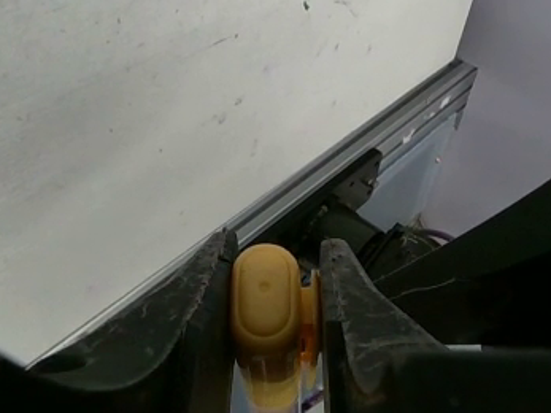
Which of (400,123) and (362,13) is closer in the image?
(362,13)

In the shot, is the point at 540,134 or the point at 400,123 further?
the point at 540,134

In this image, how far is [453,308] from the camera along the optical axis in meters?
0.174

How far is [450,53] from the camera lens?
627 millimetres

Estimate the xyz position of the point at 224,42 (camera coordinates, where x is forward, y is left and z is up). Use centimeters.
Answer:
(34.6, 2.8, 9.2)

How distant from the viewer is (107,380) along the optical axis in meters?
0.069

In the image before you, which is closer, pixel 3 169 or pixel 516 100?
pixel 3 169

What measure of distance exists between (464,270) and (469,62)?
0.603m

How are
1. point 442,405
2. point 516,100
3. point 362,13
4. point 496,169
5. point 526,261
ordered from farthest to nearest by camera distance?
point 496,169, point 516,100, point 362,13, point 526,261, point 442,405

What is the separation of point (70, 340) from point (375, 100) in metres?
0.321

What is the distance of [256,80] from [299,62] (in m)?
0.044

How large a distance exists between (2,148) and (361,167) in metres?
0.378

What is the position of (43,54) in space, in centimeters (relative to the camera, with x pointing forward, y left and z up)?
(26.0, 9.6, 6.3)

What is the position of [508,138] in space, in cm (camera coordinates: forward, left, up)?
(73.2, -28.0, 8.1)

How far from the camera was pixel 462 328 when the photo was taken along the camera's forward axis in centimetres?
18.3

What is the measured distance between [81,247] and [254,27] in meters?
0.158

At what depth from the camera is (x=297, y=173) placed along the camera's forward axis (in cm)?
51.1

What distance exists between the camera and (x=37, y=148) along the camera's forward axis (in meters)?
0.286

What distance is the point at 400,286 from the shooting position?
174 mm

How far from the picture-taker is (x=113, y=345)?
8.6 cm

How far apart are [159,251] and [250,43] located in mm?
148

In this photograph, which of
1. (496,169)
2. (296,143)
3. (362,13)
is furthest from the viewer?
(496,169)

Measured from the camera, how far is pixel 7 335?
34.3 centimetres
